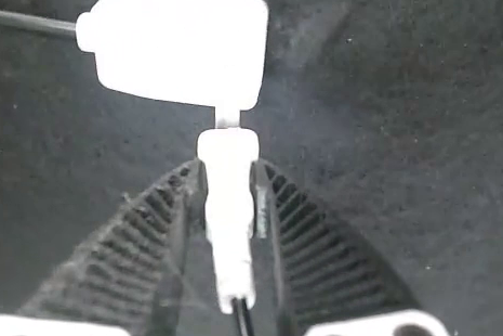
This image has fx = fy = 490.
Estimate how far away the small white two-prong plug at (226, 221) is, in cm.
12.5
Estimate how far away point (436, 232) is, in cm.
19.4
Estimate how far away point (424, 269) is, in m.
0.204
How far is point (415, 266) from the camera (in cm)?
20.4
